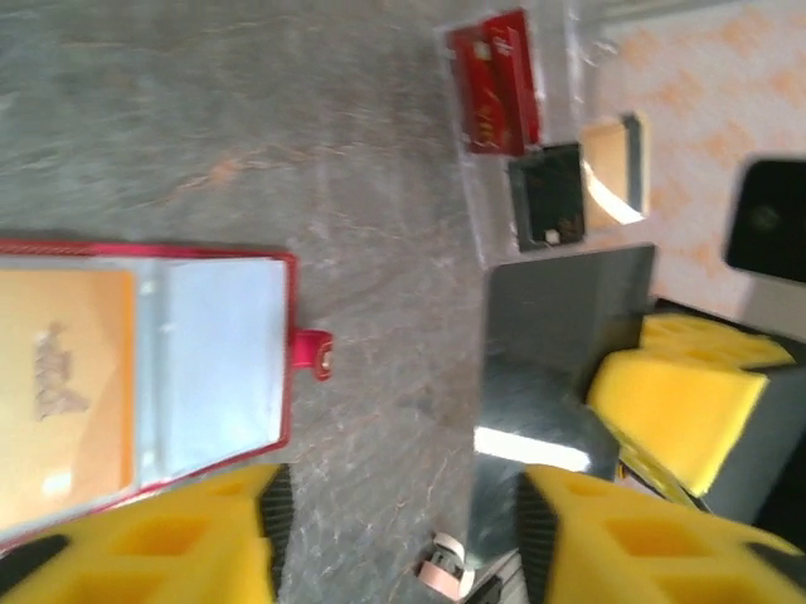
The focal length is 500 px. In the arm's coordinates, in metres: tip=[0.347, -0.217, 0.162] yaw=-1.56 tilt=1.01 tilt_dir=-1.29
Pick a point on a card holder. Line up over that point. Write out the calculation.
Card holder: at (228, 359)
Where the gripper would land: (67, 360)
Gap right in the picture ≈ 0.064 m
Gap up in the picture ≈ -0.019 m
Picture right, in the arm's axes = (cos(yaw), sin(yaw)) = (cos(-1.56), sin(-1.56)) = (0.011, -1.000)
Picture up, in the arm's axes = (-sin(yaw), cos(yaw)) = (1.000, 0.011)
Move = gap right * picture right + gap up * picture up = 0.064 * (0.011, -1.000) + (-0.019) * (1.000, 0.011) = (-0.018, -0.064) m
New position = tip + move = (0.347, -0.217) + (-0.018, -0.064) = (0.329, -0.281) m
Length of the move = sqrt((-0.018)^2 + (-0.064)^2) = 0.066 m
Lined up before the move (within 0.02 m)? 0.066 >= 0.02, so no
